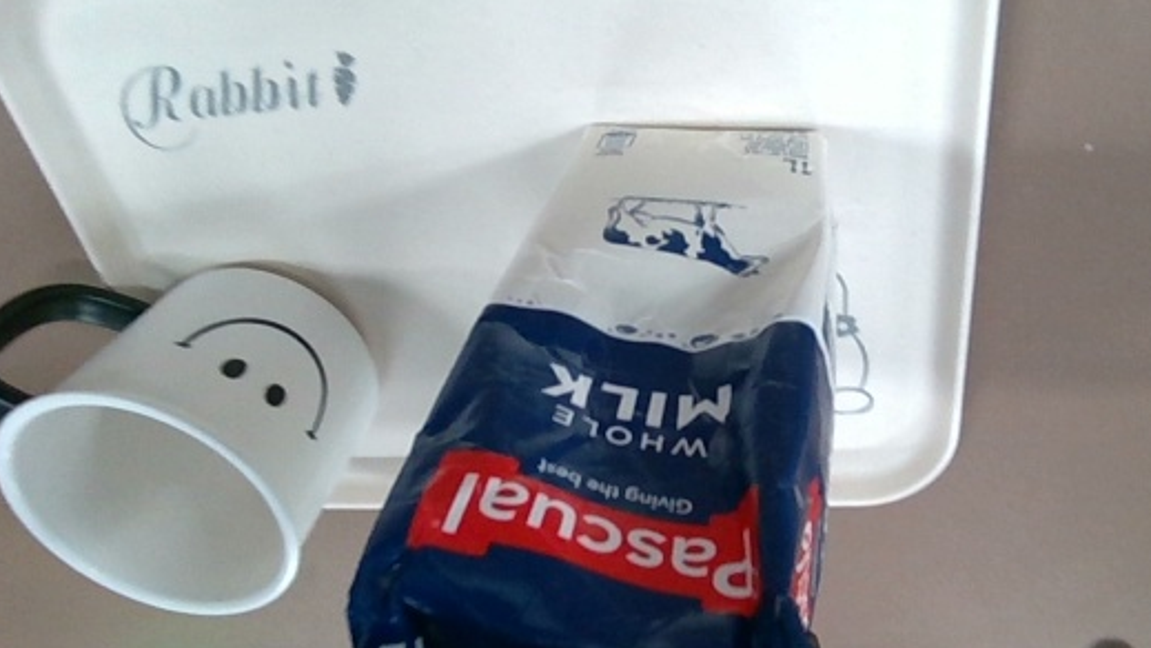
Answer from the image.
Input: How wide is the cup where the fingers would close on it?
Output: 83 millimeters
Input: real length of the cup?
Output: 118 millimeters
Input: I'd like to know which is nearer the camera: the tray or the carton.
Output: the carton
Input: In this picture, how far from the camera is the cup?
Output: 298 millimeters
